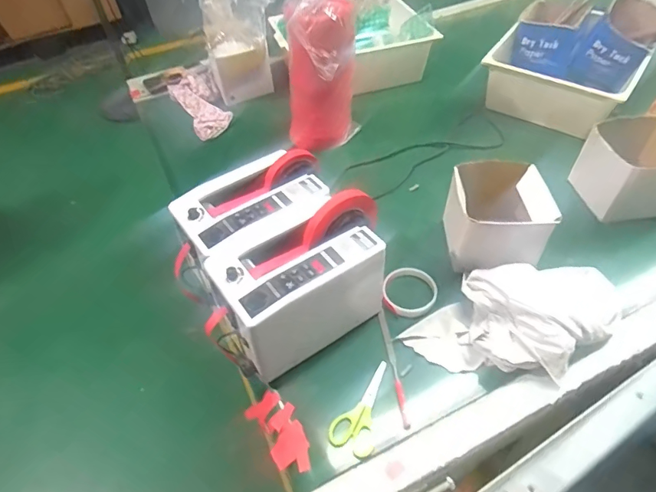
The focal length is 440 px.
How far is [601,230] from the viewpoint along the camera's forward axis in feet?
2.563

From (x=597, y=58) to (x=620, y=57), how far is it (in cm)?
6.5

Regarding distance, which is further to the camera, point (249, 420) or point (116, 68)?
point (116, 68)

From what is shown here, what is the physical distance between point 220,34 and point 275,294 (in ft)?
2.627

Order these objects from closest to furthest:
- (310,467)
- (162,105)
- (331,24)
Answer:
(310,467) < (331,24) < (162,105)

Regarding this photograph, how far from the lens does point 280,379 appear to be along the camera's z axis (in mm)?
604

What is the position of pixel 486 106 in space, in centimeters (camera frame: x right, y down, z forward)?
(35.7, -31.4, 101.1)

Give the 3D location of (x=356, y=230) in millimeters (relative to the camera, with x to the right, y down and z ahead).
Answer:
(39, -21, 602)

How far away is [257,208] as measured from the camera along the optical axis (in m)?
0.640

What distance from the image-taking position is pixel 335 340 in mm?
638

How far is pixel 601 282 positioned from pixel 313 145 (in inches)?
23.18

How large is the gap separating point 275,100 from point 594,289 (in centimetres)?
79.6

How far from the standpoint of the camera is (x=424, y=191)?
847 millimetres

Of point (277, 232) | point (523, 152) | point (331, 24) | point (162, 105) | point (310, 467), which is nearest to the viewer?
point (310, 467)

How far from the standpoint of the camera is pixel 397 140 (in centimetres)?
96.9

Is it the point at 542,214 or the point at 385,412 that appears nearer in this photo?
the point at 385,412

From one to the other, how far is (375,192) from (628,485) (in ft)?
1.833

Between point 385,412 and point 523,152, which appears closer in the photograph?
point 385,412

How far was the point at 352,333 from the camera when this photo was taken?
0.649 metres

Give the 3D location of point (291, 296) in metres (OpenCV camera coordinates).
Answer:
(-0.044, 0.060, 0.529)

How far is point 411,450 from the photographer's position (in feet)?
1.767

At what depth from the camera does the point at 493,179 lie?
0.703 metres

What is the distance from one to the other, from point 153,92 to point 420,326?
0.914 m
